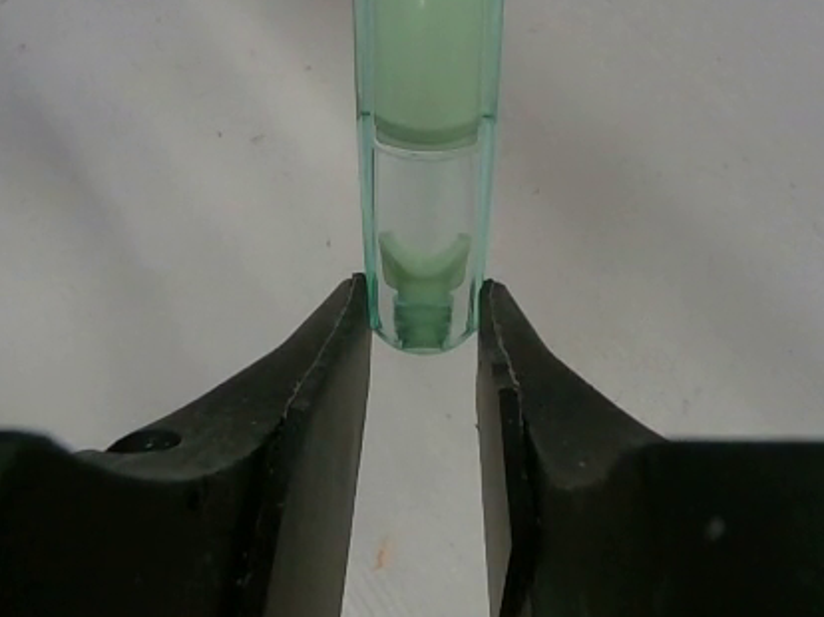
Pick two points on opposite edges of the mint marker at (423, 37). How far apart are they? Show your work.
Real span ≈ 2.5 cm
Opposite edges: (357, 37), (500, 37)
Span in the image = 500 - 357 = 143 px
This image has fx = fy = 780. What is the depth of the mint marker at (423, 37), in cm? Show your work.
Distance from the camera = focal length · real span / span in the image = 780 · 2.5 / 143 = 13.6 cm
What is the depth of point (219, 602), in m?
0.06
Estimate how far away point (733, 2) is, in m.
0.40
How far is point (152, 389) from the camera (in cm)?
34.3
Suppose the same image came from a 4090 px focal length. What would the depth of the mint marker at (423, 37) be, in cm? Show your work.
Distance from the camera = focal length · real span / span in the image = 4090 · 2.5 / 143 = 71.5 cm
